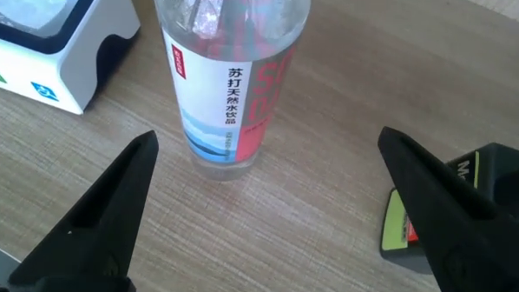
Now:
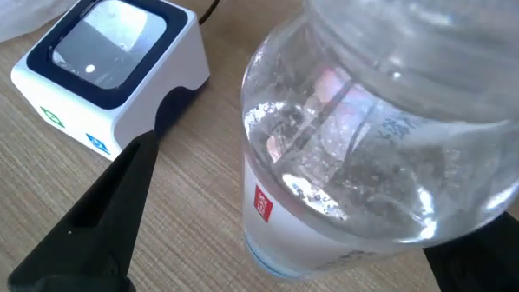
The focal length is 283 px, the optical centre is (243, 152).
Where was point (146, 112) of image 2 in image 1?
[87, 55]
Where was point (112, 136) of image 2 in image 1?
[59, 80]
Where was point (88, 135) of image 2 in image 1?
[33, 83]
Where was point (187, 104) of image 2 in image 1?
[124, 53]
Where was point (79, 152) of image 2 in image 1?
[26, 106]
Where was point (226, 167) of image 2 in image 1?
[167, 102]
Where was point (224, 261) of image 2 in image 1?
[176, 173]
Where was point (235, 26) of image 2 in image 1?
out of view
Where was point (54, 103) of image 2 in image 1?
out of view
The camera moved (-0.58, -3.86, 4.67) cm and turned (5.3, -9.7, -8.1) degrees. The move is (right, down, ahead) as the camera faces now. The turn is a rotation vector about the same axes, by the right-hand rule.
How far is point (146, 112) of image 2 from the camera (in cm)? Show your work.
Match in image 1: (87, 55)
Lens distortion: small
Corrected for the turn = (87, 55) rotated by (-5.3, 9.7, 8.1) degrees = (159, 73)
Parallax in y = 73 - 112 = -39 px
Pixels from centre = 73 - 152 = -79 px
Depth = (focal length * move down - pixels from centre * move ahead) / parallax = (283 * (-3.86) - (-79) * 4.67) / (-39) = (-1092.38 - (-368.93)) / (-39) = -723.45 / (-39) = 18.6 cm
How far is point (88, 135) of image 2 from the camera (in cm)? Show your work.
Match in image 1: (33, 83)
Lens distortion: small
Corrected for the turn = (33, 83) rotated by (-5.3, 9.7, 8.1) degrees = (111, 93)
Parallax in y = 93 - 135 = -42 px
Pixels from centre = 93 - 152 = -59 px
Depth = (focal length * move down - pixels from centre * move ahead) / parallax = (283 * (-3.86) - (-59) * 4.67) / (-42) = (-1092.38 - (-275.53)) / (-42) = -816.85 / (-42) = 19.4 cm
